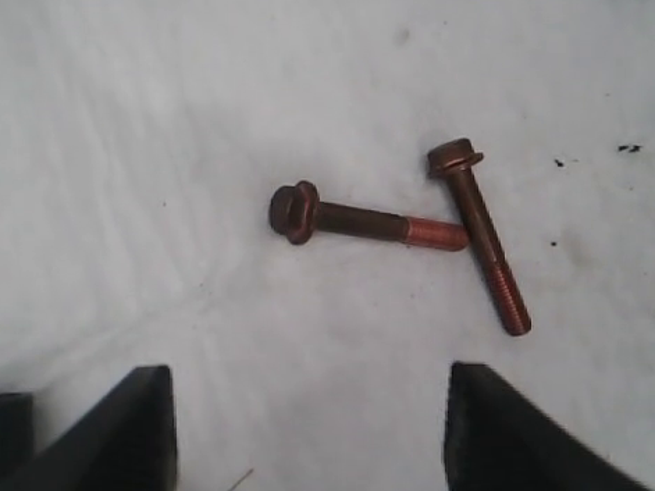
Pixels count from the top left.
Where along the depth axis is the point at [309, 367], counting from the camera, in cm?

22.3

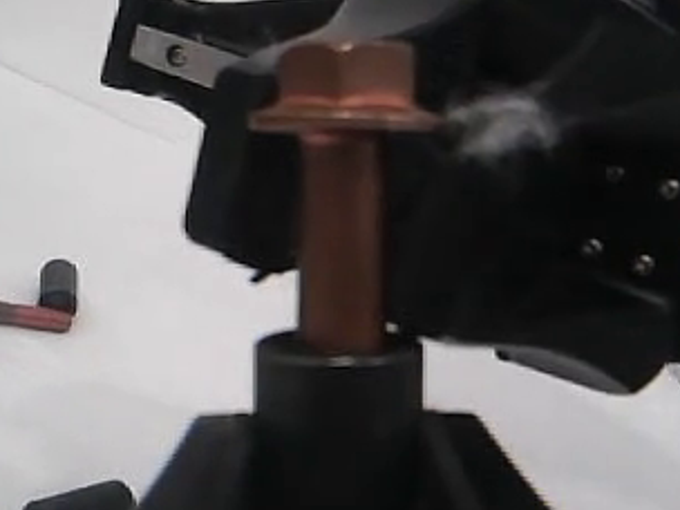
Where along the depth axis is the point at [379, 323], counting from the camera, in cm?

11.1

